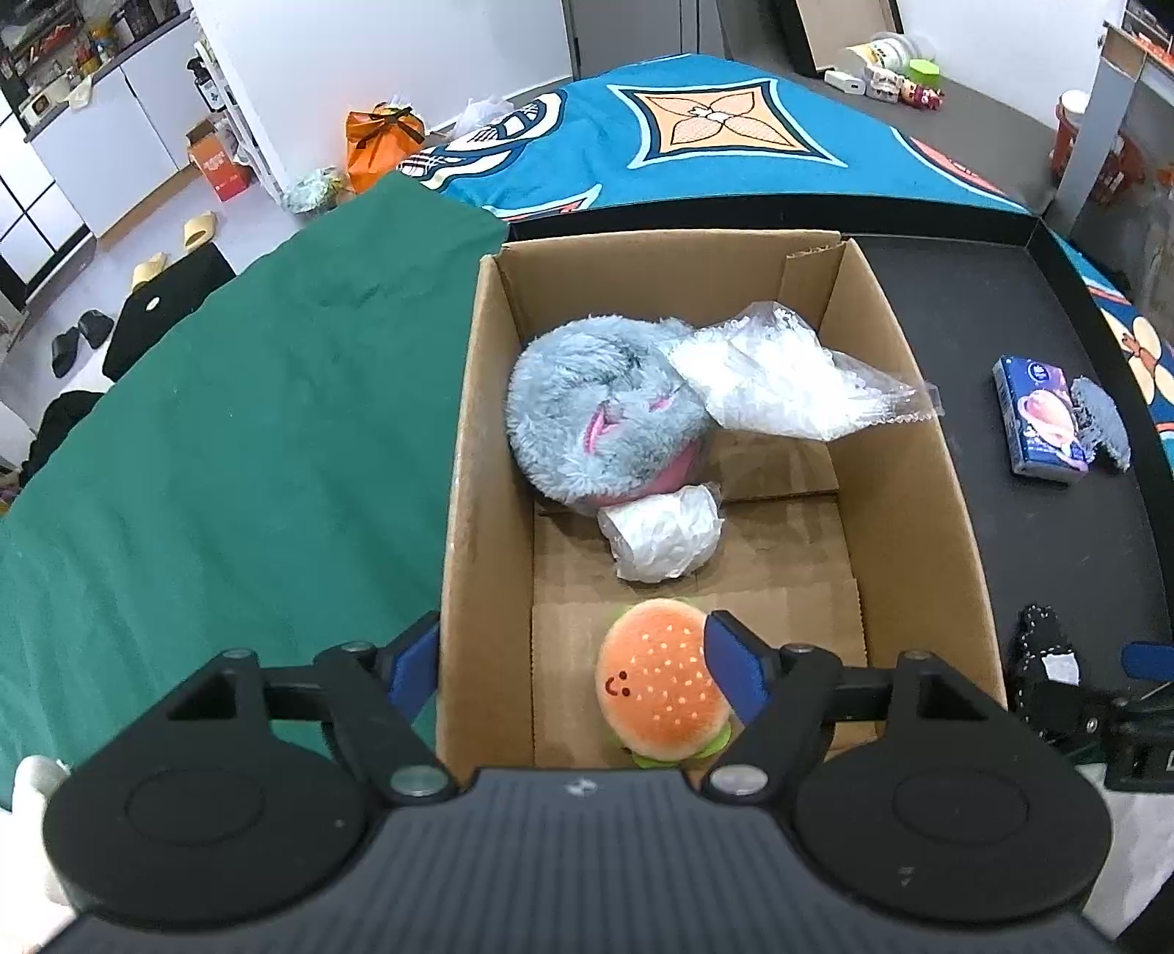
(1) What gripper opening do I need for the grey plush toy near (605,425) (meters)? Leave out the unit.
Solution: 0.071
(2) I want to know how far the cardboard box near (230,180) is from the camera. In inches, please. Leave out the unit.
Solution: 53.9
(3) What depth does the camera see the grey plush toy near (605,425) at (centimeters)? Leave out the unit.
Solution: 20.0
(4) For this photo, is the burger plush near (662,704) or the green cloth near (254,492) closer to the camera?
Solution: burger plush
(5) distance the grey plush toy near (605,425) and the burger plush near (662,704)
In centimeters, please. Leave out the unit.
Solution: 10.1
